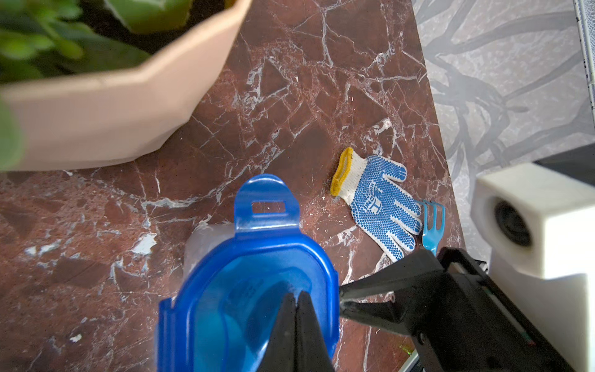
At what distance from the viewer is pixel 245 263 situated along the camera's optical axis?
93 mm

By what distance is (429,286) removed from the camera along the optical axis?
0.138m

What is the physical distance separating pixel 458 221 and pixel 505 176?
49.4cm

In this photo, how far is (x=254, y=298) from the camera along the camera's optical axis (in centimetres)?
9.5

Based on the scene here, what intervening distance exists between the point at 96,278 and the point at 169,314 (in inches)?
6.13

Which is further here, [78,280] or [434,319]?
[78,280]

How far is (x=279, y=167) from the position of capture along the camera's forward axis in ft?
0.873

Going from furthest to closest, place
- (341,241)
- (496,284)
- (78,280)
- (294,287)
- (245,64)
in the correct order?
(341,241) → (245,64) → (78,280) → (496,284) → (294,287)

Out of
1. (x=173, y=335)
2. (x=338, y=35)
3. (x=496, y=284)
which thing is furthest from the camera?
(x=338, y=35)

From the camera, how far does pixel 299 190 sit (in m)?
0.279

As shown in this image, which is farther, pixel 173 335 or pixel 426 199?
pixel 426 199

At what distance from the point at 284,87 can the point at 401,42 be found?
0.301 m

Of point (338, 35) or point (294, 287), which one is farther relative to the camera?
point (338, 35)

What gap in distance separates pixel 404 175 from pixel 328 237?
19.6cm

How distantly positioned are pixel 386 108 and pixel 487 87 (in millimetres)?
258

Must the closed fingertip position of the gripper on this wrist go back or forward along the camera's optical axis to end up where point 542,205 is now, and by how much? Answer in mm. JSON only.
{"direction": "back", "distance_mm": 22}

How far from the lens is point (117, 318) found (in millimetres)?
181

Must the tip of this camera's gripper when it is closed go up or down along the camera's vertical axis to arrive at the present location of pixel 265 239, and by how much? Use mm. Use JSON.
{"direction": "up", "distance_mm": 27}

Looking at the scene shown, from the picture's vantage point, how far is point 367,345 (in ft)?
1.049

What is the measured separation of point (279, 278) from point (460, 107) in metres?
0.594

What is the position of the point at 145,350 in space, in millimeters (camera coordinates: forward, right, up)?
(189, -137, -140)

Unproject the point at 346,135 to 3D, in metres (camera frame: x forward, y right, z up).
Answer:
(0.327, 0.079, 0.073)

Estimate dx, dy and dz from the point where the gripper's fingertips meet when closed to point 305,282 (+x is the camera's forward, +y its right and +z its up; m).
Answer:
(0.011, 0.005, 0.004)

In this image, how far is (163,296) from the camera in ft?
0.649

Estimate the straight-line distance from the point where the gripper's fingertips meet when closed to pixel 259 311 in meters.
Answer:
0.017

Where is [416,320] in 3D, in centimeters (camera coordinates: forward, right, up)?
(15.3, 8.9, -9.3)

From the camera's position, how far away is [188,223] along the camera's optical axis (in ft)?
0.695
